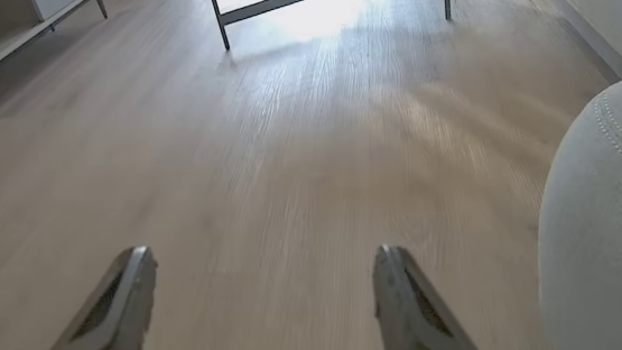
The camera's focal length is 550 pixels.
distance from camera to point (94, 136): 1452 millimetres
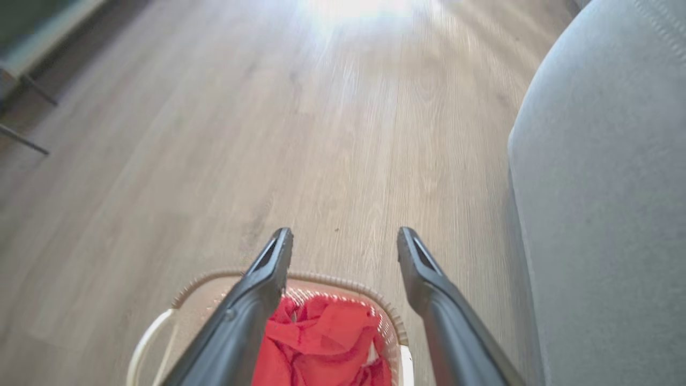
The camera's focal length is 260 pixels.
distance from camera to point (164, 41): 1122 millimetres
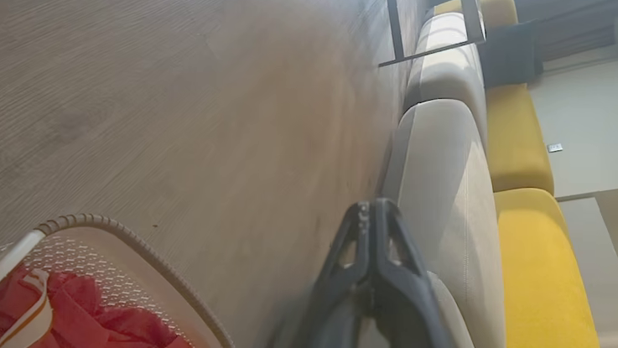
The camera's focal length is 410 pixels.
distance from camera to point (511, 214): 1753 millimetres
